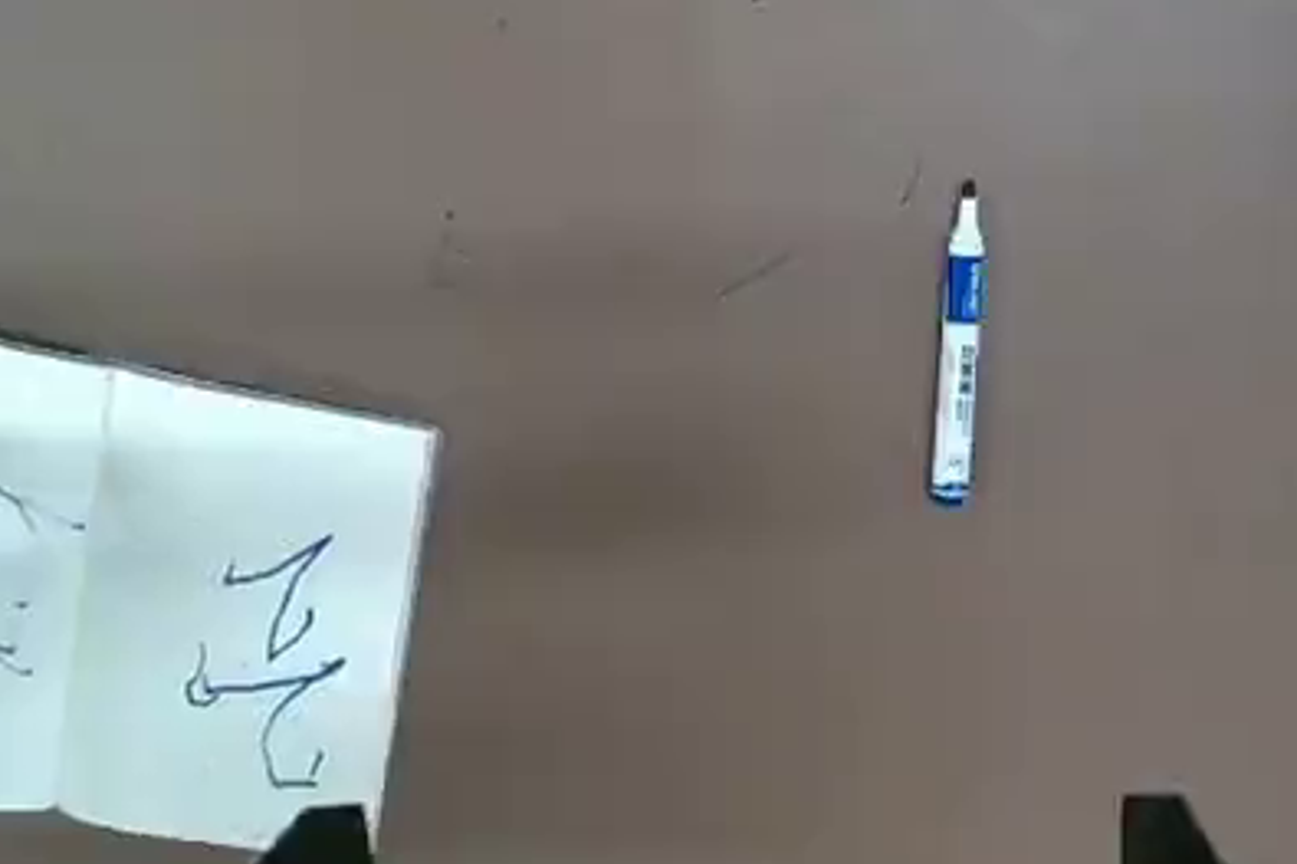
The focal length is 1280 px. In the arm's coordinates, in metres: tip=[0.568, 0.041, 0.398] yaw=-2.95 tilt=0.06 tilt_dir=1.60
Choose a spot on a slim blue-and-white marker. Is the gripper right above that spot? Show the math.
Slim blue-and-white marker: at (967, 248)
Spot straight below the gripper: (820, 329)
Error right in the image: about 0.061 m
Error up in the image: about 0.035 m
Image right, in the arm's axes = (cos(yaw), sin(yaw)) = (cos(-2.95), sin(-2.95)) = (-0.982, -0.190)
Image up, in the arm's axes = (-sin(yaw), cos(yaw)) = (0.190, -0.982)
Move = error right * image right + error up * image up = 0.061 * (-0.982, -0.190) + 0.035 * (0.190, -0.982) = (-0.053, -0.046) m
Target = tip + move = (0.568, 0.041) + (-0.053, -0.046) = (0.515, -0.005) m
Distance to move = sqrt((-0.053)^2 + (-0.046)^2) = 0.070 m
Lined up (within 0.02 m)? 0.070 >= 0.02, so no
